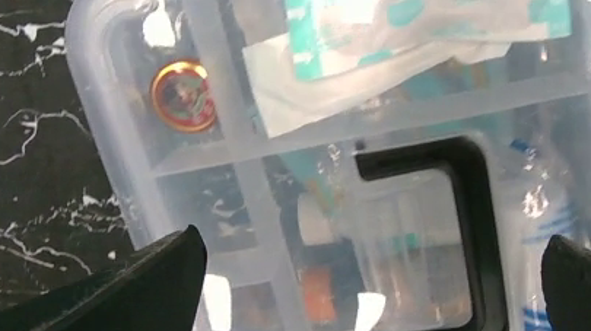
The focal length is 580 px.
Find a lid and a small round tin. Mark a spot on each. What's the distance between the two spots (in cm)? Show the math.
Lid: at (372, 85), depth: about 18.4 cm
Small round tin: at (180, 99), depth: about 19.2 cm
Gap across the image: about 6.5 cm
Depth gap = 19.2 - 18.4 = 0.8 cm
Distance = sqrt(gap across the image^2 + depth gap^2) = sqrt(6.5^2 + 0.8^2) = 6.5 cm
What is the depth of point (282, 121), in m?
0.188
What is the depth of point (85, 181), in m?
0.330
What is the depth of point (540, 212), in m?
0.186
